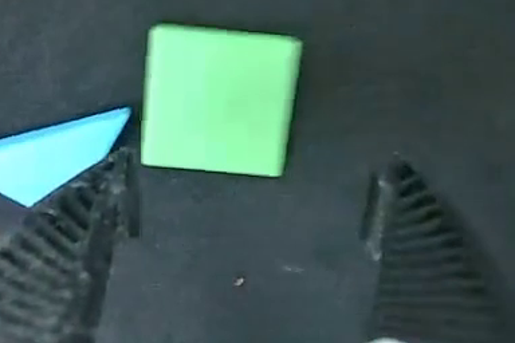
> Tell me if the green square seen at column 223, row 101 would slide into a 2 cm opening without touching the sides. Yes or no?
no
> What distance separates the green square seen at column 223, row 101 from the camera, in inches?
About 5.8 in.
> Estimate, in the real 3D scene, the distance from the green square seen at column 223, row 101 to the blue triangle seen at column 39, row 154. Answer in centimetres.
4.9 cm
